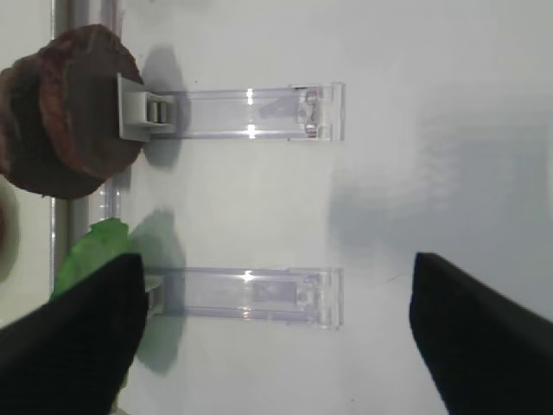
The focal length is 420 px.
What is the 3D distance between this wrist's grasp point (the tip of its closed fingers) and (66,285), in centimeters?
15.8

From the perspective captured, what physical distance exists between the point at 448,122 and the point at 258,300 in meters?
0.173

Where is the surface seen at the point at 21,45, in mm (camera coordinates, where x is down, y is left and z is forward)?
(-112, 194, 321)

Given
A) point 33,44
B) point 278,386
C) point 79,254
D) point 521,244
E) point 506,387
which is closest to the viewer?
point 506,387

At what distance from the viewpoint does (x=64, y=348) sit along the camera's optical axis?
0.260ft

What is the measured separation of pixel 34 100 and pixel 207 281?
0.515ft

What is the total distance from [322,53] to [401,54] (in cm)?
5.0

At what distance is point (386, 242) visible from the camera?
279 mm

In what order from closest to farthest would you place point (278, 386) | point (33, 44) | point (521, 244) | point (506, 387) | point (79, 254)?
point (506, 387)
point (79, 254)
point (521, 244)
point (278, 386)
point (33, 44)

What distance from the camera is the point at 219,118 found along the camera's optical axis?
0.296 meters

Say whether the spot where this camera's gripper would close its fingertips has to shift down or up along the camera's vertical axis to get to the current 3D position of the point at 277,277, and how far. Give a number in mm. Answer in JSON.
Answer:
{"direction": "down", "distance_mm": 33}

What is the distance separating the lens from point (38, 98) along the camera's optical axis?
24.0 cm

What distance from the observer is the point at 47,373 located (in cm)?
7.3

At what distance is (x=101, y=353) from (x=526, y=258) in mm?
257

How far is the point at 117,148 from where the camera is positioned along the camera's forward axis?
262 mm

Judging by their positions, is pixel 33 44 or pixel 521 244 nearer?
pixel 521 244

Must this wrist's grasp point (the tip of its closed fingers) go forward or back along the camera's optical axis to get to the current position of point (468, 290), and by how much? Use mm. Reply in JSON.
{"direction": "back", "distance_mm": 27}

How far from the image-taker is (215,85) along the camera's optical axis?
0.968ft

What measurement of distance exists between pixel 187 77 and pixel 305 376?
0.735 feet

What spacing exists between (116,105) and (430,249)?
0.712 feet

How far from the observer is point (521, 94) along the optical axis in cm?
25.9

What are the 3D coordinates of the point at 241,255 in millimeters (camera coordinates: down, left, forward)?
(43, 26, 297)

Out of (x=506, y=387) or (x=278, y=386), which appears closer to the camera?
(x=506, y=387)

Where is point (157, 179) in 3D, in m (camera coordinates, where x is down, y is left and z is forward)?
(-0.011, 0.088, 0.306)

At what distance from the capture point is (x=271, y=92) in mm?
288

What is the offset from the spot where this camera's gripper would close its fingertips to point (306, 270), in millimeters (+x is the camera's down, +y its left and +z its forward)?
(27, -19, 167)

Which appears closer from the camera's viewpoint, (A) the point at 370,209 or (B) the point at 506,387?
(B) the point at 506,387
